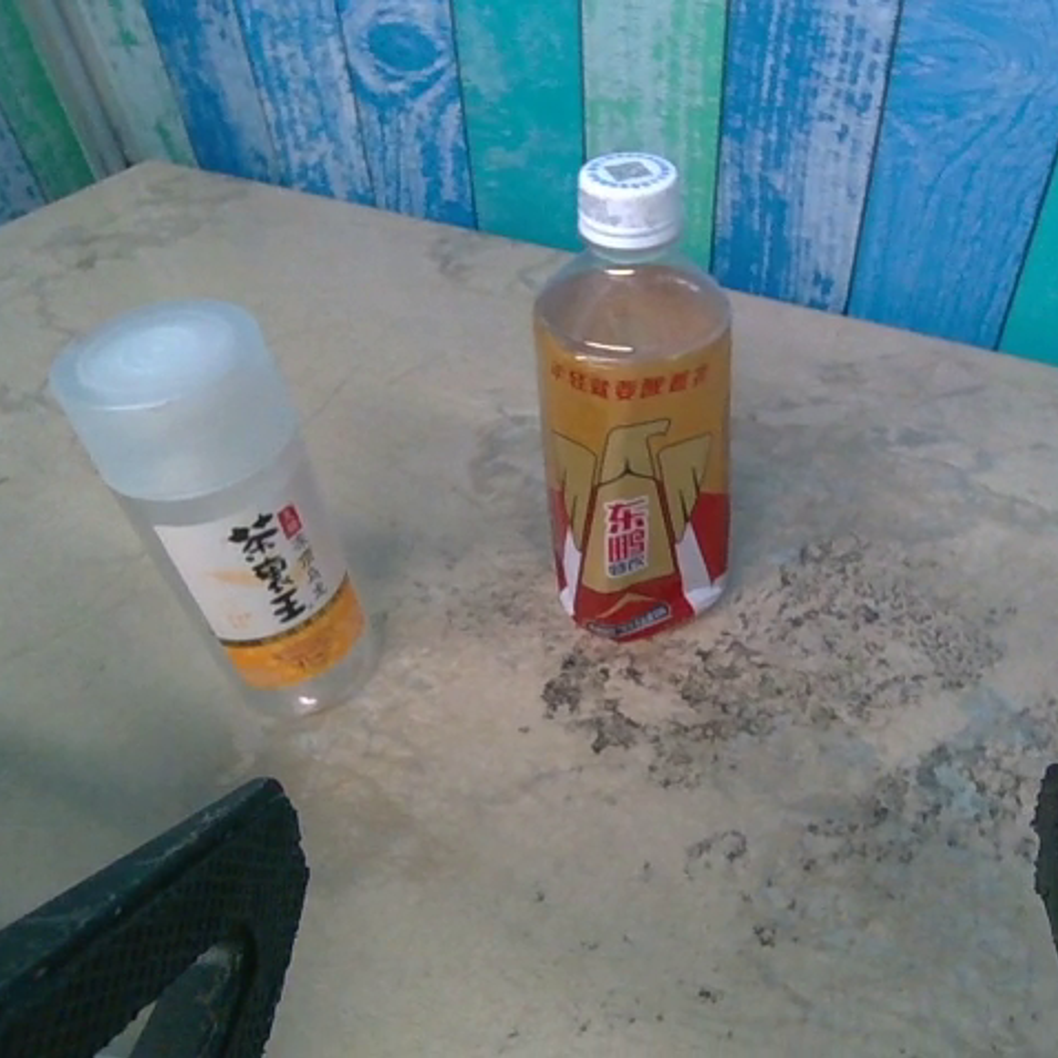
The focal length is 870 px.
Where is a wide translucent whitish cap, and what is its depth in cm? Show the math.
Pixel: (173, 397)
Opposite edges: (82, 442), (270, 358)
Apparent size = √((270 - 82)² + (442 - 358)²) = 206 px
True size ≈ 5.6 cm
Depth = focal length × true size / apparent size = 870 × 5.6 / 206 = 23.7 cm
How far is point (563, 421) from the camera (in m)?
0.289
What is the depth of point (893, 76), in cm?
46.2
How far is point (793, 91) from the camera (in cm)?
49.0
